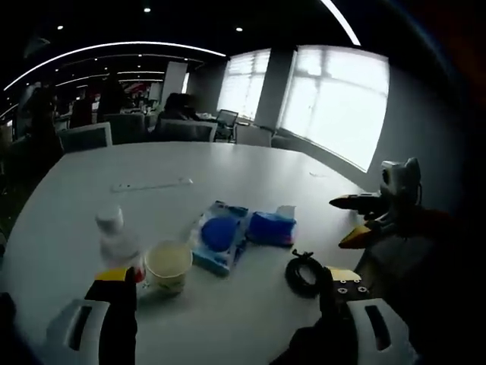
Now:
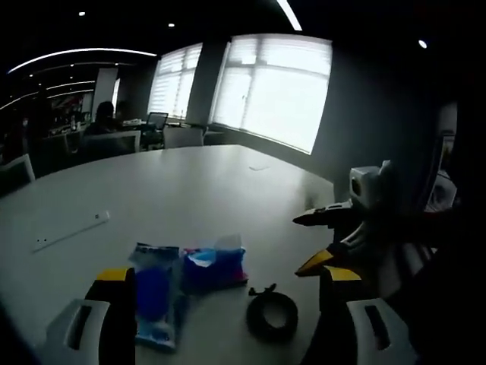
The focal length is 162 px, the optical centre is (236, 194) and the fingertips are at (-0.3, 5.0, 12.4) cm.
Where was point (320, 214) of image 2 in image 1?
[353, 200]
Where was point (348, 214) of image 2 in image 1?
[376, 203]
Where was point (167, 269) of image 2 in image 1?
[236, 221]
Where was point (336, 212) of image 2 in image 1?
[366, 199]
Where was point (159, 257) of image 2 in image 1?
[232, 212]
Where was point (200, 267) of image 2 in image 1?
[264, 219]
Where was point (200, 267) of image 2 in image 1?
[265, 219]
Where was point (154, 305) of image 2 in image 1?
[221, 242]
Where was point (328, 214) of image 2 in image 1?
[360, 200]
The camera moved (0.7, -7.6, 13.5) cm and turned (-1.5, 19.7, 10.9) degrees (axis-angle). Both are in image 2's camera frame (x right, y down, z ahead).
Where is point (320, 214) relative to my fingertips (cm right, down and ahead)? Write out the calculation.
Match in image 1: (353, 200)
Lens distortion: too large to triangulate
Estimated depth ≈ 25.4 cm
Right of the camera ≈ 14.8 cm
Down from the camera ≈ 3.6 cm
From the fingertips = (right, down, depth) - fingertips = (14.8, 3.6, 25.4) - (-0.3, 5.0, 12.4) = (15.1, -1.4, 13.0) cm
Would the fingertips close on that exact spot? no
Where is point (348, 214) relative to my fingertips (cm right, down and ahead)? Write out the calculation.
Match in image 1: (376, 203)
Lens distortion: too large to triangulate
Estimated depth ≈ 22.2 cm
Right of the camera ≈ 18.7 cm
Down from the camera ≈ 3.5 cm
From the fingertips = (right, down, depth) - fingertips = (18.7, 3.5, 22.2) - (-0.3, 5.0, 12.4) = (19.0, -1.5, 9.8) cm
Would the fingertips close on that exact spot? no
